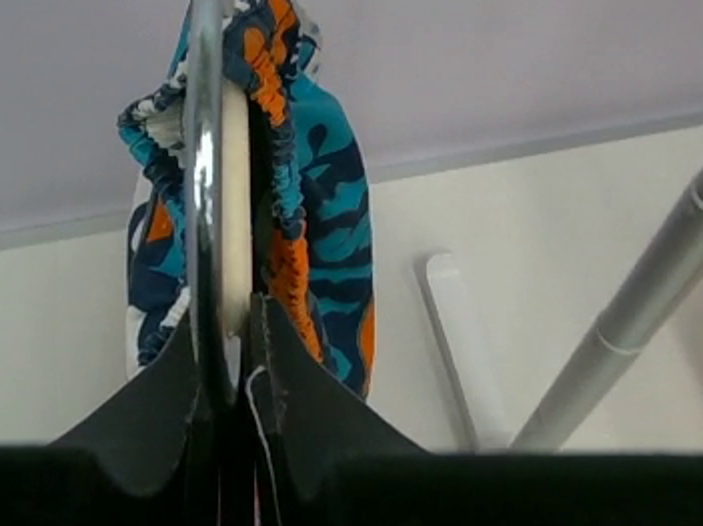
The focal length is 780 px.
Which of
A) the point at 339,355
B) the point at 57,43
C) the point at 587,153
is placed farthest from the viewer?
the point at 587,153

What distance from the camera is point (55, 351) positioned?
0.612 meters

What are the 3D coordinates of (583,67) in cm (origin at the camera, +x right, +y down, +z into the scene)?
(20.1, -17.3, 70.1)

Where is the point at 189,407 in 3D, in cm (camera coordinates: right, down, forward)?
(-1.9, 1.6, 8.9)

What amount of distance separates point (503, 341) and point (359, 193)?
0.446m

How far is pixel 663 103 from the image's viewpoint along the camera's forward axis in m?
0.784

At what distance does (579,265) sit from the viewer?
0.692m

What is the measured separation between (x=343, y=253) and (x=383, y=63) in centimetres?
43.3

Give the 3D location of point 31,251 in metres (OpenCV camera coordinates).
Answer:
(-0.282, -0.010, 0.659)

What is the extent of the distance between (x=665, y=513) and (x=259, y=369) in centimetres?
7.2

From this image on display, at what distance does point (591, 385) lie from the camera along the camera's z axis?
39.6 cm

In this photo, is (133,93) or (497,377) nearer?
(133,93)

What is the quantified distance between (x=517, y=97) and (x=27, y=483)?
2.353ft

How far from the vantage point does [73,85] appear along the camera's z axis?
0.554m

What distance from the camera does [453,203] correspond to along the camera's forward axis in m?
0.719

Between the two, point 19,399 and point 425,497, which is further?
point 19,399

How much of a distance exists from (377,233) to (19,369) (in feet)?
1.056

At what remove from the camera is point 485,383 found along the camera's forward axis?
606mm

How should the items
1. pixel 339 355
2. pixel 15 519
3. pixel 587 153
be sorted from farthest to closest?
pixel 587 153 → pixel 339 355 → pixel 15 519

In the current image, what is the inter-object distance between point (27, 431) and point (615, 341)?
43.2 cm

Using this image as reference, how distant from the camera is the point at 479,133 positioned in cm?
74.5

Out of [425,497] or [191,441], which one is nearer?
[425,497]

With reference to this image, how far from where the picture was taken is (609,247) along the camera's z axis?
704mm
